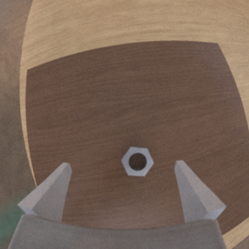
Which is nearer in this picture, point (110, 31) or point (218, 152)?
point (218, 152)

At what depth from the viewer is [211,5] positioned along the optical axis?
0.271 metres

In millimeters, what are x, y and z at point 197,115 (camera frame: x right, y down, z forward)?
(123, -15, 214)

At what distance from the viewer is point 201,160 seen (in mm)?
204

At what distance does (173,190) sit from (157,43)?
265mm

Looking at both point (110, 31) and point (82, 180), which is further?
point (110, 31)

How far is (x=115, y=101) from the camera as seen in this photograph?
8.39 inches

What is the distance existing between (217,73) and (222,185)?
0.222m

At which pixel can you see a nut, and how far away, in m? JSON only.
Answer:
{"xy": [143, 167], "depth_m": 0.185}

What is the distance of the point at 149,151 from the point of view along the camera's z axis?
0.204 meters

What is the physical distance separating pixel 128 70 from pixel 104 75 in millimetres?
39

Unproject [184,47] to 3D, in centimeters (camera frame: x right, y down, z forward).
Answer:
(11.9, -15.6, 23.3)

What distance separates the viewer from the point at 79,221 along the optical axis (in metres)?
0.185

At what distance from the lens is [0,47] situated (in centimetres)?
45.4

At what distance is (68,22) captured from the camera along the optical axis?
24.0 centimetres

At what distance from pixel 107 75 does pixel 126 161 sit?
0.137 metres

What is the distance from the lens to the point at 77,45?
0.230m
